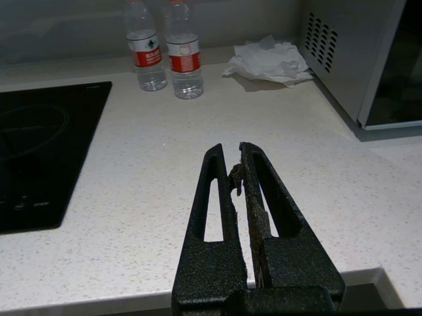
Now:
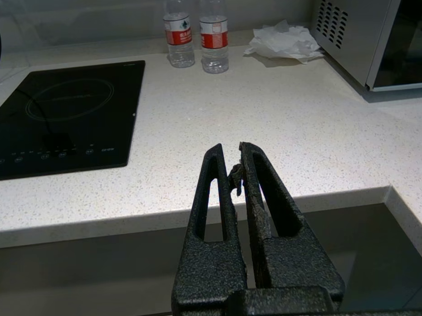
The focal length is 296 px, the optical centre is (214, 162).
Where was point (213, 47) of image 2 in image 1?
[183, 71]
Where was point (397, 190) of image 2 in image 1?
[389, 276]
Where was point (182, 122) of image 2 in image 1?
[137, 165]
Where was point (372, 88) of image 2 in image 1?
[364, 125]
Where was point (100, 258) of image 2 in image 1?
out of view
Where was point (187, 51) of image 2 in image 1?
[158, 70]
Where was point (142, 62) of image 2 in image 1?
[108, 84]
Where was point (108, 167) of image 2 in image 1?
[36, 230]
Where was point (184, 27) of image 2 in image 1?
[150, 47]
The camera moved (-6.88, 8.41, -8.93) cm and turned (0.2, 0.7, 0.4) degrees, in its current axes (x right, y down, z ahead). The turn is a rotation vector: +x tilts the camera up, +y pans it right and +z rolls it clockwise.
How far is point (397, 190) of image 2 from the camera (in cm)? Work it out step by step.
In image 1: (389, 276)
Lens distortion: small
With the camera's turn undone = (389, 276) rotated by (-0.2, -0.7, -0.4) degrees = (385, 275)
Disparity in y = 275 − 190 = 85 px
Pixels from centre = 275 − 162 = 113 px
Depth = (focal length × move down − pixels from centre × move ahead) ÷ disparity = (296 × 8.41 − 113 × (-8.93)) ÷ 85 = (2489.36 − (-1009.09)) ÷ 85 = 3498.45 ÷ 85 = 41.2 cm
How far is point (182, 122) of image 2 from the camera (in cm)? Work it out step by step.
In image 1: (137, 165)
Lens distortion: small
With the camera's turn undone = (137, 165) rotated by (-0.2, -0.7, -0.4) degrees = (133, 167)
Disparity in x = 133 − 182 = -49 px
Pixels from centre = 133 − 214 = -81 px
Depth = (focal length × move right − pixels from centre × move ahead) ÷ disparity = (296 × (-6.88) − (-81) × (-8.93)) ÷ (-49) = (-2036.48 − 723.33) ÷ (-49) = -2759.81 ÷ (-49) = 56.3 cm
